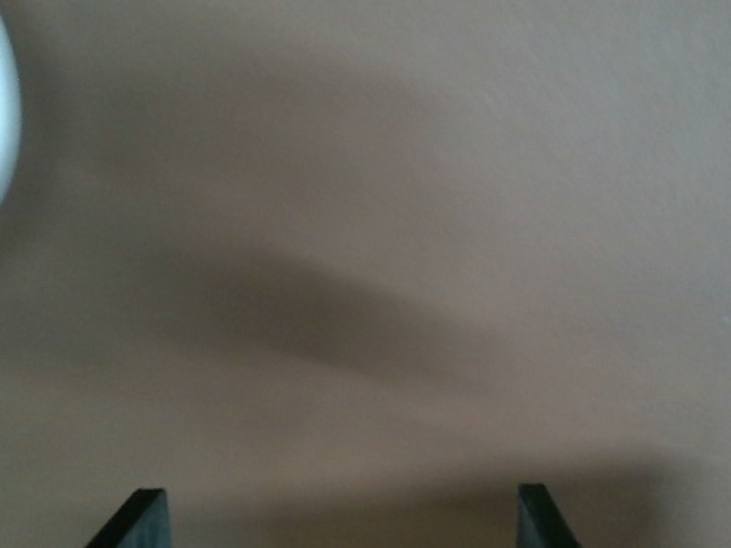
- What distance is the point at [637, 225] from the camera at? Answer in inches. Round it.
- Depth: 9 in.
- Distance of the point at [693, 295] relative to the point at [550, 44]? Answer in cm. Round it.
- The distance is about 11 cm.
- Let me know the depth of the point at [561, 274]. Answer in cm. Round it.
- 23 cm, roughly.
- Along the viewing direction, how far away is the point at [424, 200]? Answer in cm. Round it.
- Roughly 22 cm from the viewpoint.
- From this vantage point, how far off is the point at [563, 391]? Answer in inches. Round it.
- Roughly 10 in.
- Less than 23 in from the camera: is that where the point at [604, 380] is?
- Yes
